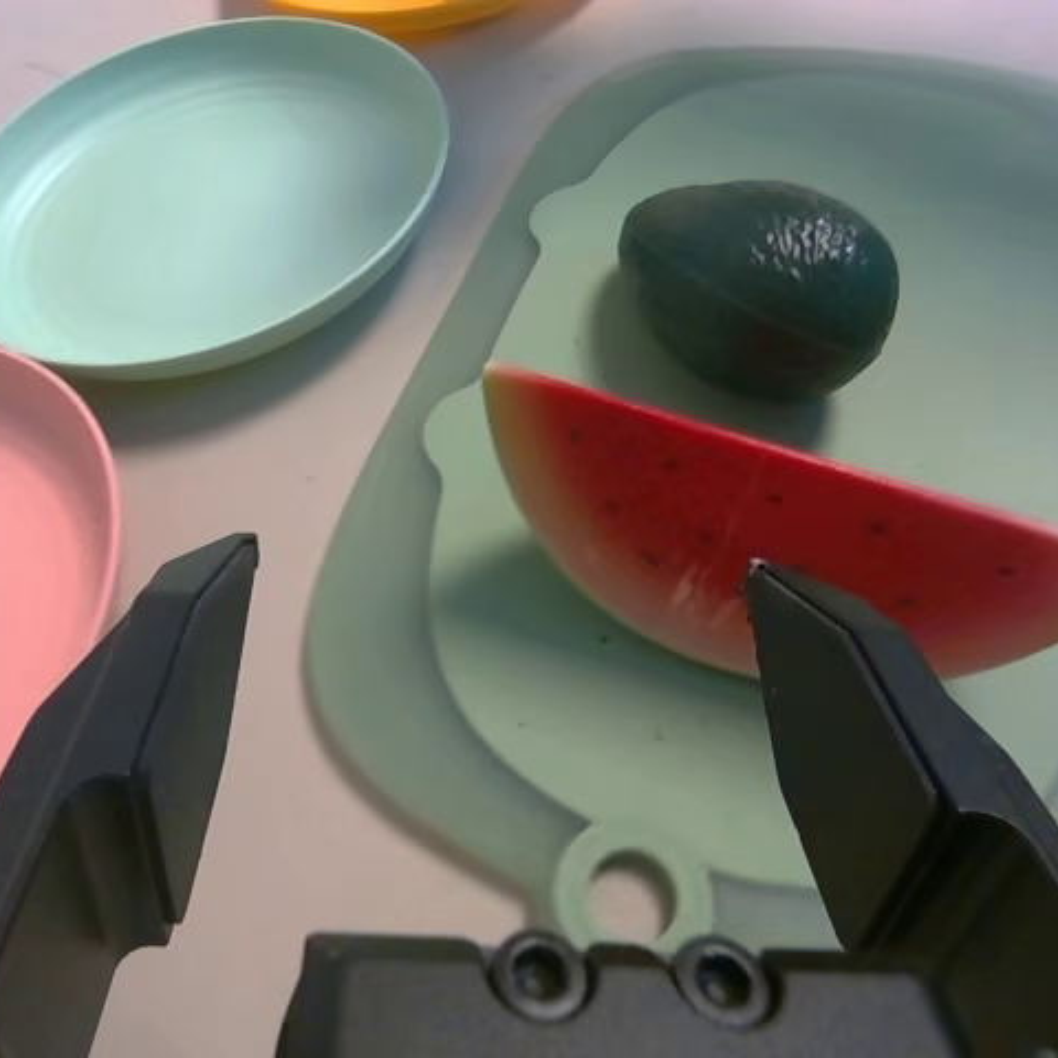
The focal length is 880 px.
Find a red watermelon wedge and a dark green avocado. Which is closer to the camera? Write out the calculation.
Red watermelon wedge: at (653, 505), depth ~ 18.2 cm
Dark green avocado: at (765, 281), depth ~ 22.7 cm
Compare the depths: 18.2 < 22.7
Closer to the camera: red watermelon wedge
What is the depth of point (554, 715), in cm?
21.4
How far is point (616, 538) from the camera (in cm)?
19.2
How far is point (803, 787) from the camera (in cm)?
10.6
